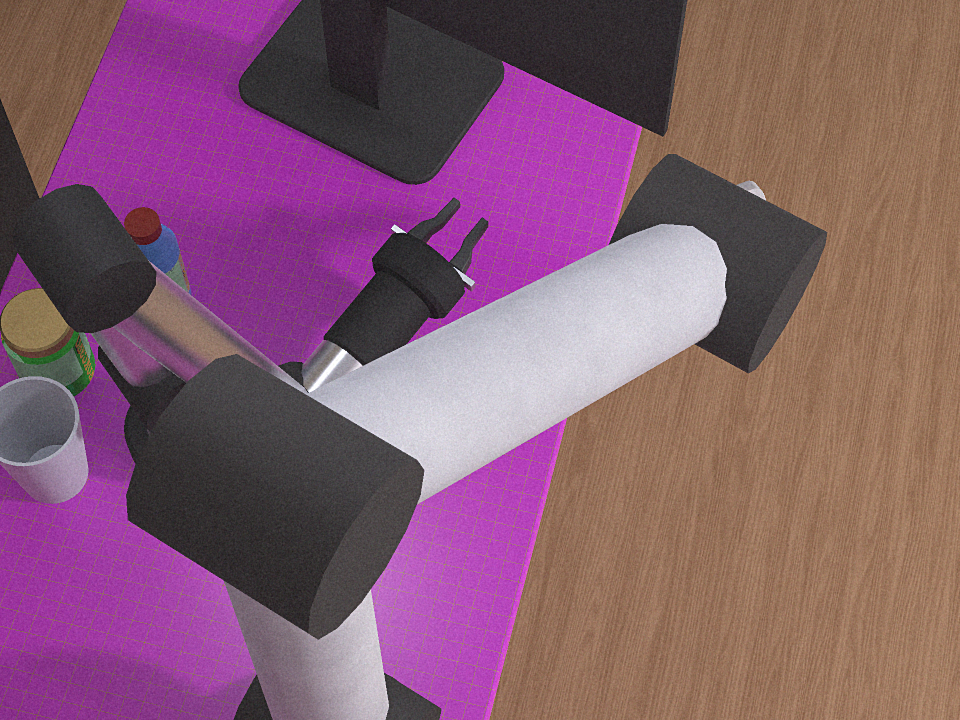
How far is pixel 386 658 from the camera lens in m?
1.51

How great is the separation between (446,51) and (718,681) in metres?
1.00

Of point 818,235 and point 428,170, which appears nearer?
point 818,235

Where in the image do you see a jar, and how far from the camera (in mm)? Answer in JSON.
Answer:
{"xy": [45, 342], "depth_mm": 1540}

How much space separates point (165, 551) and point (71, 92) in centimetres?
144.4

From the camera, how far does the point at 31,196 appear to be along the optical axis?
251.0 cm

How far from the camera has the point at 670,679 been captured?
2.39m

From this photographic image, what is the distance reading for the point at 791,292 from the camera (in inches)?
49.01

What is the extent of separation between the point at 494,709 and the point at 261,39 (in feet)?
3.22

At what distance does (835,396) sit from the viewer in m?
2.58

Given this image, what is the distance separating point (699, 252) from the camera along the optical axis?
1.20 metres

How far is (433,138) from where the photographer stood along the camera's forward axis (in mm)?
1740

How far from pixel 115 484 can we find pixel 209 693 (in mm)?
208

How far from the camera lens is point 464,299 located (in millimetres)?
1669

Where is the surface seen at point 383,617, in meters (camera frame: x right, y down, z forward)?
(-0.080, 0.214, 1.528)

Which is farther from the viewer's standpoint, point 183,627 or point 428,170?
point 428,170

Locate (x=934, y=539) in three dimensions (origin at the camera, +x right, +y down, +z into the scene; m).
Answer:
(0.614, 0.243, 2.482)

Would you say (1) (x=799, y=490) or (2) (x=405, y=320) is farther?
(1) (x=799, y=490)
